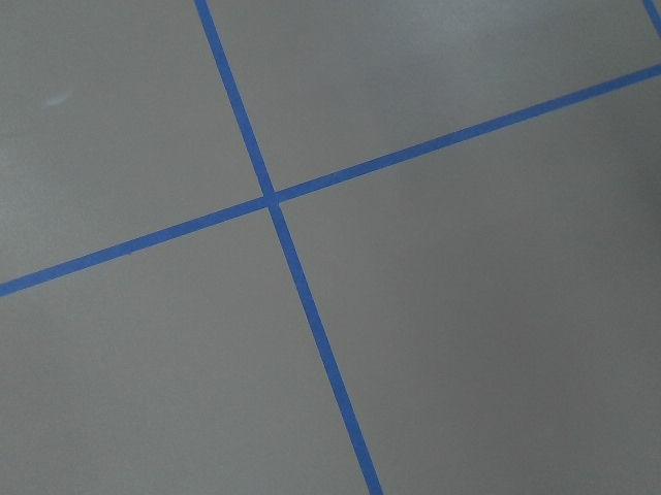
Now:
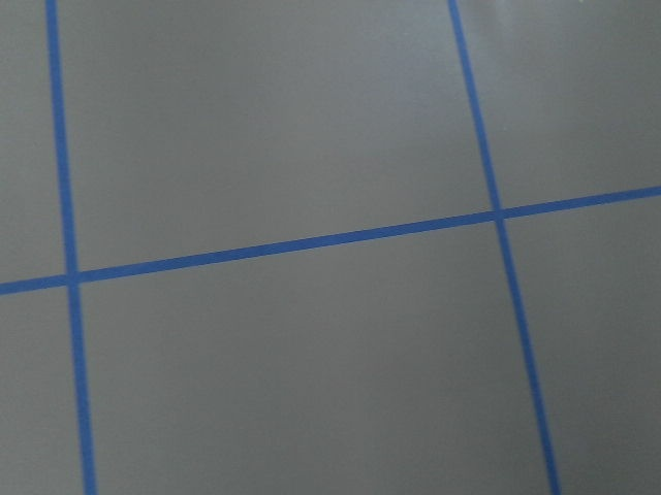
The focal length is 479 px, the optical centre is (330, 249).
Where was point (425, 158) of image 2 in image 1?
[590, 18]
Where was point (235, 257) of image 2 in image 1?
[423, 152]
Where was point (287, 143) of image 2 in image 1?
[447, 28]
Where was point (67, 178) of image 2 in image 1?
[239, 103]
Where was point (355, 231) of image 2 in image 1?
[537, 104]
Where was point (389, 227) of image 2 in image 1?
[571, 94]
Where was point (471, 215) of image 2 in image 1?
[651, 67]
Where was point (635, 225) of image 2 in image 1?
out of view
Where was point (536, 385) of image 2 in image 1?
out of view
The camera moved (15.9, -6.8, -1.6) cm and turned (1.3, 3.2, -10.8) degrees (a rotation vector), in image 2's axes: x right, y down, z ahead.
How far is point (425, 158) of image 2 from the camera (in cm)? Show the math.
Match in image 1: (590, 18)
Lens distortion: small
Corrected for the turn = (590, 18) rotated by (-1.3, -3.2, 10.8) degrees = (590, 86)
Disparity in x = 590 - 425 = 165 px
Pixels from centre = 590 - 330 = 260 px
Depth = (focal length * move right - pixels from centre * move ahead) / disparity = (479 * 15.9 - 260 * (-1.6)) / 165 = (7616.1 - (-416)) / 165 = 8032.1 / 165 = 48.7 cm
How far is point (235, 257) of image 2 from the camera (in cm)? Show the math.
Match in image 1: (423, 152)
Lens distortion: small
Corrected for the turn = (423, 152) rotated by (-1.3, -3.2, 10.8) degrees = (411, 180)
Disparity in x = 411 - 235 = 176 px
Pixels from centre = 411 - 330 = 81 px
Depth = (focal length * move right - pixels from centre * move ahead) / disparity = (479 * 15.9 - 81 * (-1.6)) / 176 = (7616.1 - (-129.6)) / 176 = 7745.7 / 176 = 44.0 cm
